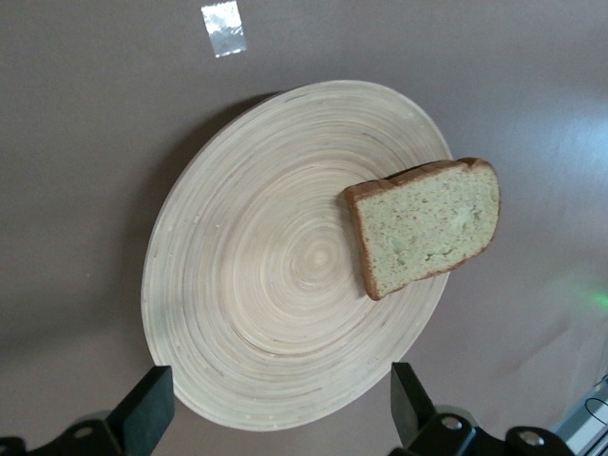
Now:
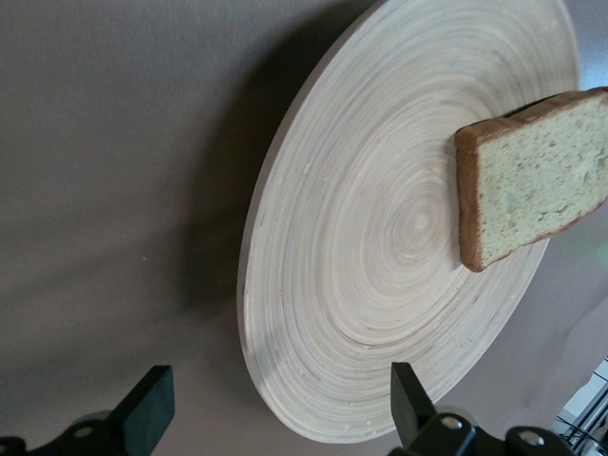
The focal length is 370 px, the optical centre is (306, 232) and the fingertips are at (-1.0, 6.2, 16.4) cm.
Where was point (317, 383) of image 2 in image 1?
[220, 378]
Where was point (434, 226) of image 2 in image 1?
[334, 261]
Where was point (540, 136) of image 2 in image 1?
[411, 195]
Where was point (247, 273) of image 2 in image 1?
[144, 288]
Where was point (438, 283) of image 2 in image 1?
[344, 308]
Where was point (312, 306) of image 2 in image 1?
[215, 317]
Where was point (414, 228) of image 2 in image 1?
[314, 262]
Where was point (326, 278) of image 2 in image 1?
[228, 297]
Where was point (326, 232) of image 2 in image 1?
[225, 263]
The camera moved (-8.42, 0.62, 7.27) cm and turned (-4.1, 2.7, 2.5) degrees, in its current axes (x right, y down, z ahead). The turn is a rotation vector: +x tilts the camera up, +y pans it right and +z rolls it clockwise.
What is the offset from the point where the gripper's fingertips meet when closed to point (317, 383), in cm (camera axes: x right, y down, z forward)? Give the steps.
Same point in image 1: (220, 378)
Lens distortion: small
Corrected for the turn = (220, 378) rotated by (4.1, -2.7, -2.5) degrees = (210, 354)
Disparity in x = 210 − 317 = -107 px
Pixels from centre = 210 − 306 = -96 px
Depth = (focal length × move right − pixels from centre × move ahead) ÷ disparity = (370 × (-8.42) − (-96) × 7.27) ÷ (-107) = (-3115.4 − (-697.92)) ÷ (-107) = -2417.48 ÷ (-107) = 22.6 cm
Right of the camera = (x − centre x) × depth ÷ focal length = (317 − 306) × 22.6 ÷ 370 = 0.7 cm
Down from the camera = (y − centre y) × depth ÷ focal length = (383 − 232) × 22.6 ÷ 370 = 9.2 cm
From the fingertips = (right, down, depth) − fingertips = (0.7, 9.2, 22.6) − (-1.0, 6.2, 16.4) = (1.7, 3.0, 6.2) cm
Would closing now pinch that exact spot? no
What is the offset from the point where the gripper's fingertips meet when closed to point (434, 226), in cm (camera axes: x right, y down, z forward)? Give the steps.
Same point in image 1: (334, 261)
Lens distortion: small
Corrected for the turn = (334, 261) rotated by (4.1, -2.7, -2.5) degrees = (317, 234)
Disparity in x = 317 − 434 = -117 px
Pixels from centre = 317 − 306 = 11 px
Depth = (focal length × move right − pixels from centre × move ahead) ÷ disparity = (370 × (-8.42) − 11 × 7.27) ÷ (-117) = (-3115.4 − 79.97) ÷ (-117) = -3195.37 ÷ (-117) = 27.3 cm
Right of the camera = (x − centre x) × depth ÷ focal length = (434 − 306) × 27.3 ÷ 370 = 9.4 cm
Down from the camera = (y − centre y) × depth ÷ focal length = (226 − 232) × 27.3 ÷ 370 = -0.4 cm
From the fingertips = (right, down, depth) − fingertips = (9.4, -0.4, 27.3) − (-1.0, 6.2, 16.4) = (10.4, -6.6, 10.9) cm
Would closing now pinch that exact spot? no
